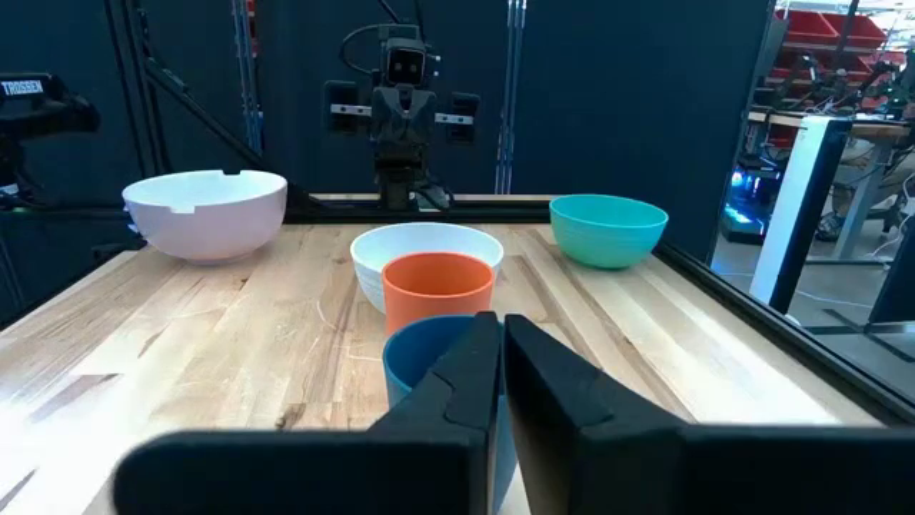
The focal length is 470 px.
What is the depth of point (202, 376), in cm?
37.4
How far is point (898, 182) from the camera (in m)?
3.193
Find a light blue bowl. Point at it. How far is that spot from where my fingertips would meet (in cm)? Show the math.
Where the fingertips would meet: pixel (500, 338), depth: about 10.9 cm
Light blue bowl: pixel (608, 228), depth: about 55.6 cm
Forward = object depth - fingertip depth = 55.6 - 10.9 = 44.7 cm
Right of the fingertips: about 17.3 cm
Down from the fingertips: about -5.5 cm
Total distance = sqrt(forward^2 + right^2 + down^2) = sqrt(44.7^2 + 17.3^2 + (-5.5)^2) = 48.2 cm
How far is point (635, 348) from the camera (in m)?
0.436
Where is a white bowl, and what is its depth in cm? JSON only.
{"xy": [208, 213], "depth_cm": 50.3}
